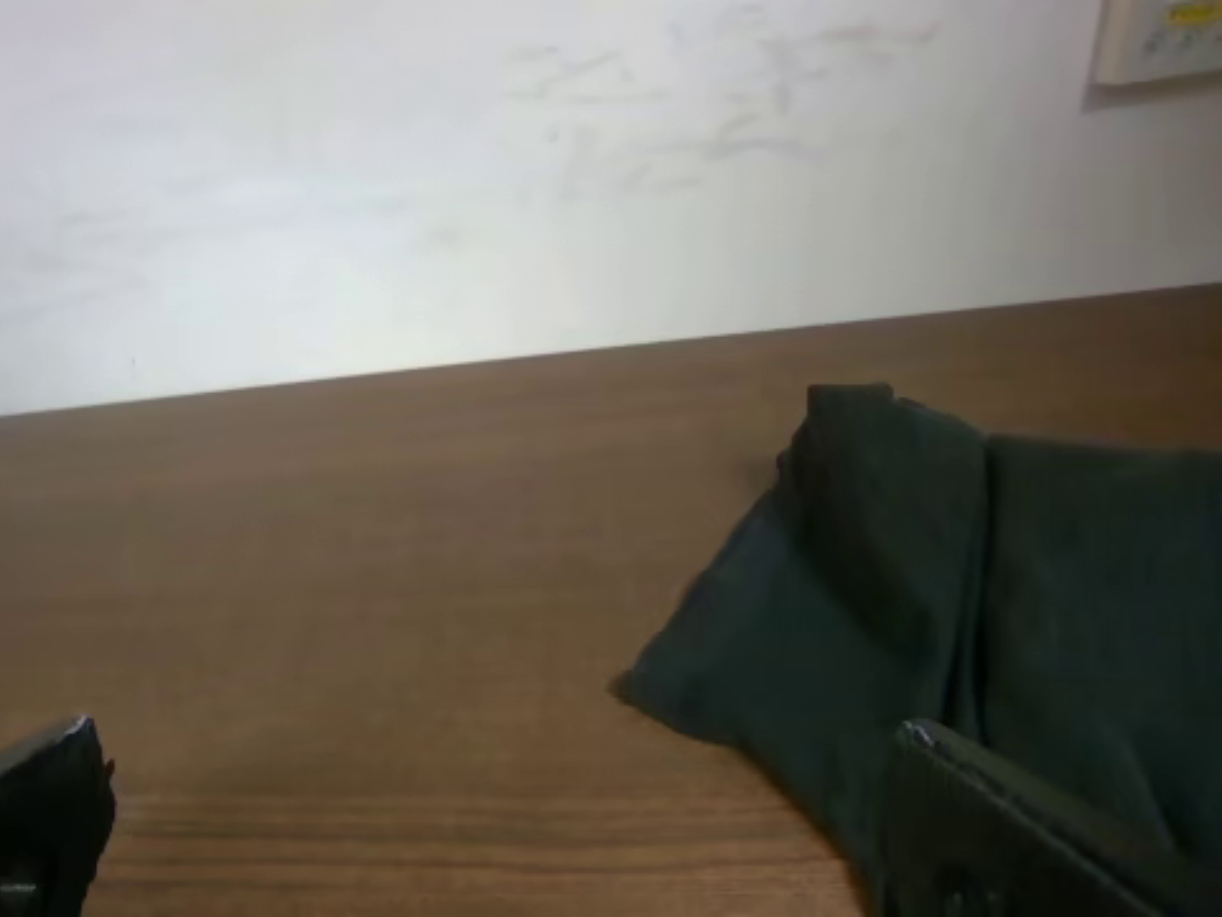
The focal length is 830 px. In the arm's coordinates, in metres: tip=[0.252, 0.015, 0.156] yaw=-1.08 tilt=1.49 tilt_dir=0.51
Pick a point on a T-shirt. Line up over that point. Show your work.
T-shirt: pixel (961, 612)
Going straight down, the gripper lands: below the image
Offset right in the image ≈ 0.157 m
Offset up in the image ≈ 0.178 m
Image right, in the arm's axes = (cos(yaw), sin(yaw)) = (cos(-1.08), sin(-1.08)) = (0.471, -0.882)
Image up, in the arm's axes = (-sin(yaw), cos(yaw)) = (0.882, 0.471)
Move = offset right × image right + offset up × image up = 0.157 × (0.471, -0.882) + 0.178 × (0.882, 0.471) = (0.231, -0.055) m
Goal = tip + move = (0.252, 0.015) + (0.231, -0.055) = (0.483, -0.040) m
Distance to move = √(0.231² + (-0.055)²) = 0.237 m
Already lined up (within 0.02 m)? 0.237 ≥ 0.02, so no
